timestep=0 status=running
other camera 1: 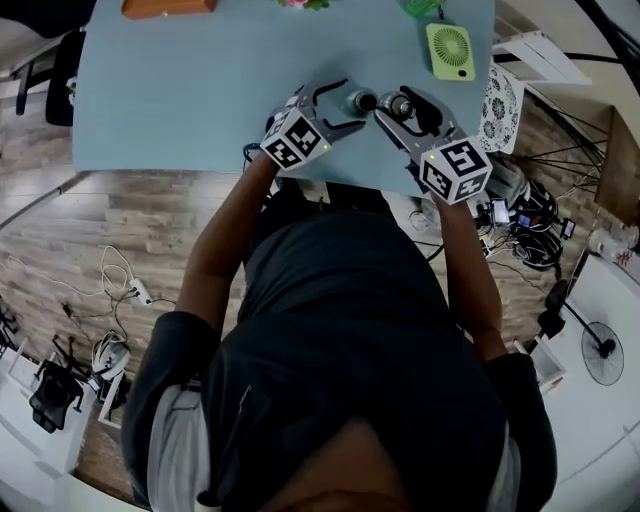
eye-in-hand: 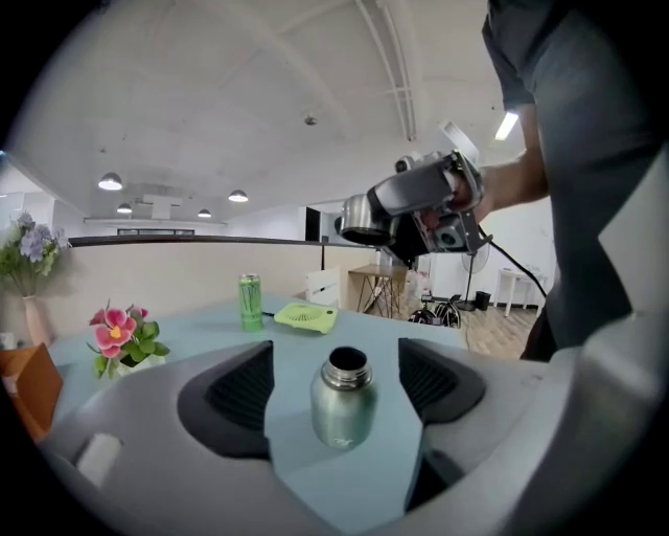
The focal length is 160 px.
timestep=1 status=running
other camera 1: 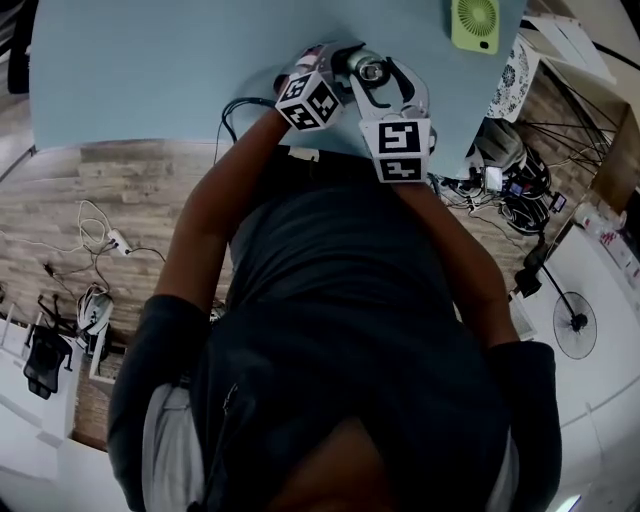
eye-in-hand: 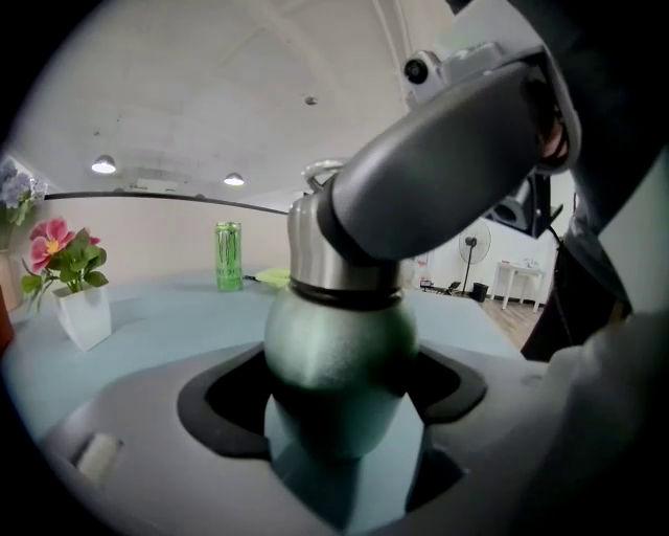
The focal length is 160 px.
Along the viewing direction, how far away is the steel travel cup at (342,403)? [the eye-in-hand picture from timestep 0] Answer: 11.1 centimeters.
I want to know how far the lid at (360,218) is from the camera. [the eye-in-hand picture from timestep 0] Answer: Estimated at 11.0 centimeters.
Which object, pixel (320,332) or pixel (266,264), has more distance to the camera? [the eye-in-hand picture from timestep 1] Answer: Pixel (266,264) is further away.
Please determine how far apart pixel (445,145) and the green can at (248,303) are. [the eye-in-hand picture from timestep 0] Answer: Estimated: 401.6 centimeters.
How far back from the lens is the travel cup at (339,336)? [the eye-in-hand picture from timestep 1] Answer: The travel cup at (339,336) sits about 6.8 centimeters away.
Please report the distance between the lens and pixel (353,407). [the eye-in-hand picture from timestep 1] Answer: About 6.9 centimeters.
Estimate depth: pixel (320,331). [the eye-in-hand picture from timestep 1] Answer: 6.9 centimeters from the camera.
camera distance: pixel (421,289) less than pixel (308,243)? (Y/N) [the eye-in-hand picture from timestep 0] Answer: N.
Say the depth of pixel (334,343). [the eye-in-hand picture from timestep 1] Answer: 6.7 centimeters or so.
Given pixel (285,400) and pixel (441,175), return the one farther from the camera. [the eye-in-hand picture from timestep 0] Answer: Pixel (285,400) is more distant.
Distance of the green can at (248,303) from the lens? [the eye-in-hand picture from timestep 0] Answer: About 35.9 centimeters from the camera.
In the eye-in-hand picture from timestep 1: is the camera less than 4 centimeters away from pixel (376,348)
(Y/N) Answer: N.
